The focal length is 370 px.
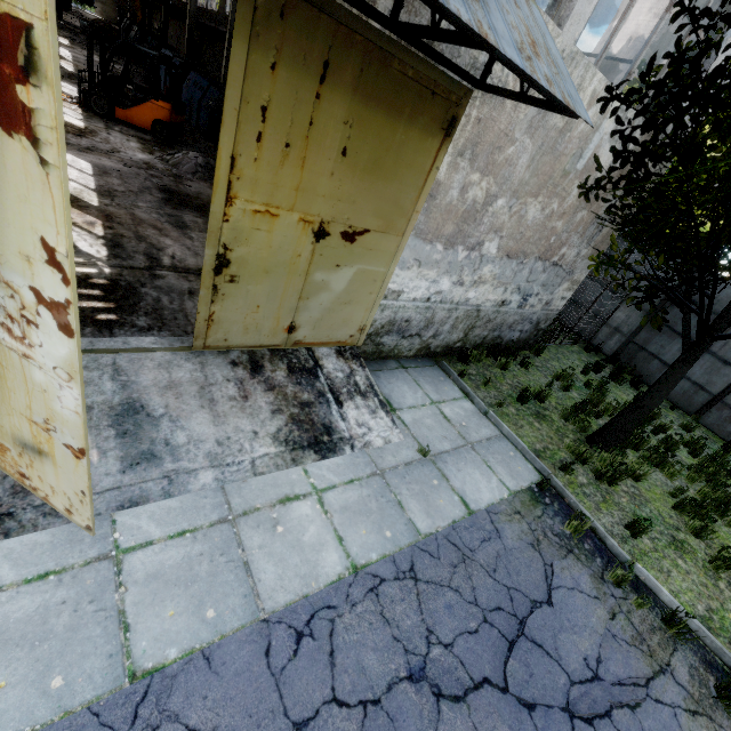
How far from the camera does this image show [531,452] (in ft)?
21.2

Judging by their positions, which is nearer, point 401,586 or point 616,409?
point 401,586

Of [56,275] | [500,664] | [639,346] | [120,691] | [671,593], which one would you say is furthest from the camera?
[639,346]

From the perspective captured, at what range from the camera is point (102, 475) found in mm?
3578

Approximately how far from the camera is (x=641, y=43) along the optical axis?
2424 inches

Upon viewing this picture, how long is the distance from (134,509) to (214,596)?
1.15 metres

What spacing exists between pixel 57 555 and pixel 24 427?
130cm

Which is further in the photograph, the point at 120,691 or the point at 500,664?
the point at 500,664

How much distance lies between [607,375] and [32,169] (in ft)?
44.7

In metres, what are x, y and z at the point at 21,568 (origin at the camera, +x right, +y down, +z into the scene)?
(-2.72, 1.60, 2.89)

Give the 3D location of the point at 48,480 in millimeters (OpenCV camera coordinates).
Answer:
(-2351, 851, 2711)

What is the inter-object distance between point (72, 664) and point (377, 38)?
591 cm

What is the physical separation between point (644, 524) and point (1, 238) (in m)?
8.60

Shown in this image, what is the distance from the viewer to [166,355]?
15.5 ft

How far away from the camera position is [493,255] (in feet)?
22.8

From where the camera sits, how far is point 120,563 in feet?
10.3

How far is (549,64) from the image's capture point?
3439 millimetres

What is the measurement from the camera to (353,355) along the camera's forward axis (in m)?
6.41

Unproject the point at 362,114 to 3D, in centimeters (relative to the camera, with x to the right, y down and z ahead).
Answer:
(-3, -278, 405)

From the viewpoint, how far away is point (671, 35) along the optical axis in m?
59.5

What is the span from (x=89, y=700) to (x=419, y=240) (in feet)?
19.7

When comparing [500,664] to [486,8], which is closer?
[486,8]

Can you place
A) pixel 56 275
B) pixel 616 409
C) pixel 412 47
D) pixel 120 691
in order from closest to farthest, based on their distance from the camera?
pixel 56 275
pixel 120 691
pixel 412 47
pixel 616 409
